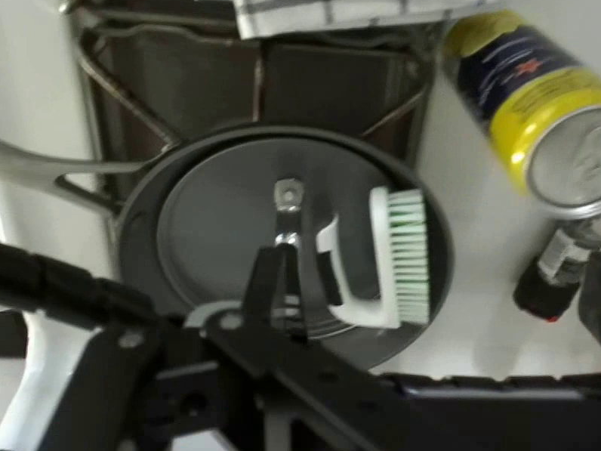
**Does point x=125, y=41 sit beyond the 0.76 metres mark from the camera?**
no

